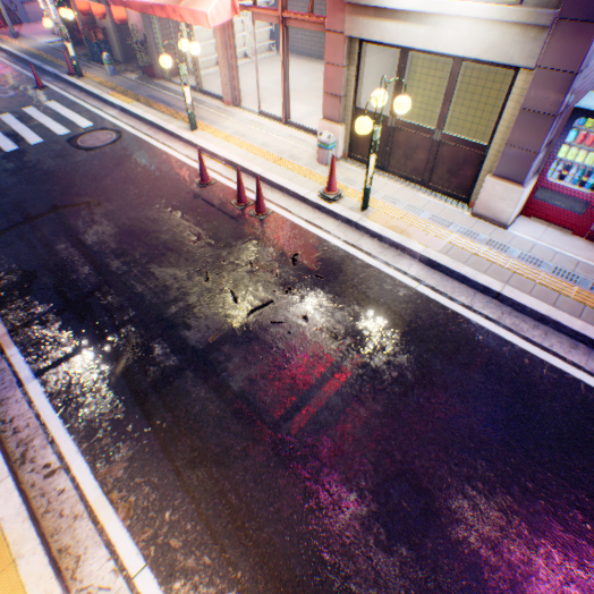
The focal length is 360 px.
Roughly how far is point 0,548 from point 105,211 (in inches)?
238

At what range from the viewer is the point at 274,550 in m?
3.75

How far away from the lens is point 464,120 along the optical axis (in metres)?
9.09

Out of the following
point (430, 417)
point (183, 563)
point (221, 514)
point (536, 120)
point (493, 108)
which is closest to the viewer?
point (183, 563)

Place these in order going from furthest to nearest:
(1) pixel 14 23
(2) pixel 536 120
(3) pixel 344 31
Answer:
(1) pixel 14 23
(3) pixel 344 31
(2) pixel 536 120

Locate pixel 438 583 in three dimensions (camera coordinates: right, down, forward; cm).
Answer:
(130, 264, 360)

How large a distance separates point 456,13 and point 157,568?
809 cm

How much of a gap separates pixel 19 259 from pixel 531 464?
8.56m

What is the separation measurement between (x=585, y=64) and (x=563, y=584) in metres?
6.34

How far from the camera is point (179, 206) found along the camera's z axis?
776 cm

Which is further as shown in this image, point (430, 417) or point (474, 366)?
point (474, 366)

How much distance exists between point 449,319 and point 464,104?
6343 millimetres

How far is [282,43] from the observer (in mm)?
8605

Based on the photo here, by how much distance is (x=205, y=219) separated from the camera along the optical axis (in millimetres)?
7448

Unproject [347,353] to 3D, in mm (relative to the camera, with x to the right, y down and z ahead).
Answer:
(712, 779, 5268)

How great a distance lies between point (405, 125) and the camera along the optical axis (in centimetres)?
721

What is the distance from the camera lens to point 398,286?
242 inches

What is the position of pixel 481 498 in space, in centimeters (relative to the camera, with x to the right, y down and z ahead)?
(195, 212, 407)

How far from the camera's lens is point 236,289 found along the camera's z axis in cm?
610

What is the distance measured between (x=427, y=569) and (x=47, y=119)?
14523mm

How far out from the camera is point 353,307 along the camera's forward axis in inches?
230

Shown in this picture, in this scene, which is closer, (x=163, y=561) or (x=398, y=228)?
(x=163, y=561)

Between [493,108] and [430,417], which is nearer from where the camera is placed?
[430,417]
